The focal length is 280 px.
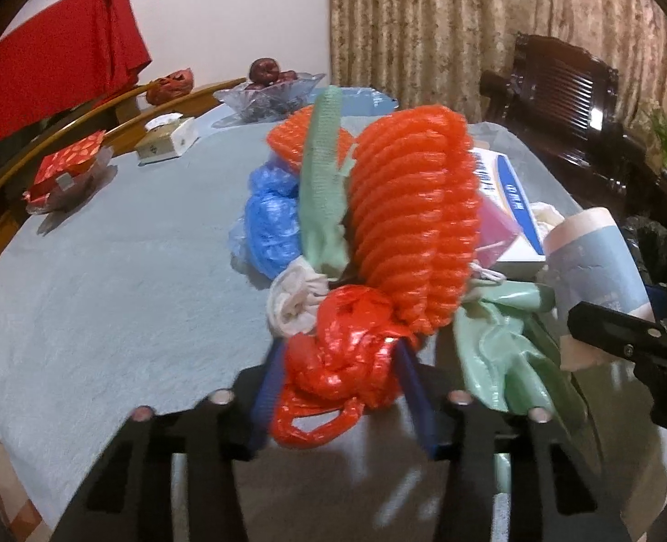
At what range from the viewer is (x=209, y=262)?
21.3cm

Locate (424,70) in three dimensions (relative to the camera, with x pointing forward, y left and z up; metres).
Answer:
(1.614, -0.663, 1.497)

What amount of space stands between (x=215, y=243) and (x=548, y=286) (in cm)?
25.0

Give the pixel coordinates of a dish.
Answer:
(68, 170)

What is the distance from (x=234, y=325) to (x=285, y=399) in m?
0.073

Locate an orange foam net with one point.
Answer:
(412,232)

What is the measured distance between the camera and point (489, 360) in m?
0.117

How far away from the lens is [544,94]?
1022 mm

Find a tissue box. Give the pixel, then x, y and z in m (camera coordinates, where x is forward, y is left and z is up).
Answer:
(166, 137), at (0.408, 0.310, 0.247)

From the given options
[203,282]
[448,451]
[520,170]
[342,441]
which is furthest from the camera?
[520,170]

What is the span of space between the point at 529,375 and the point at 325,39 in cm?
266.7

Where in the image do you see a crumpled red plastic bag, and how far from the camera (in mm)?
(339, 360), 109 mm

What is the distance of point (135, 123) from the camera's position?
822 millimetres

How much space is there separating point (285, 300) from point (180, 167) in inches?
15.12

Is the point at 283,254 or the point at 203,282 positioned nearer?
the point at 283,254

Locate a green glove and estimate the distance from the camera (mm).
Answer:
(508, 342), 118 mm

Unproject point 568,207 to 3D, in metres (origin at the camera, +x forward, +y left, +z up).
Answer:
(0.215, -0.249, 0.070)

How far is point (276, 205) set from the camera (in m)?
0.170

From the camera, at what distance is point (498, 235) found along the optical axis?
0.433 feet

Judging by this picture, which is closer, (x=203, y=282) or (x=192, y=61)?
(x=203, y=282)

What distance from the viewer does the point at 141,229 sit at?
265 millimetres

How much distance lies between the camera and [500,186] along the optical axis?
0.168 meters

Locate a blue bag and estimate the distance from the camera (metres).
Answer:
[269, 226], 0.169 metres
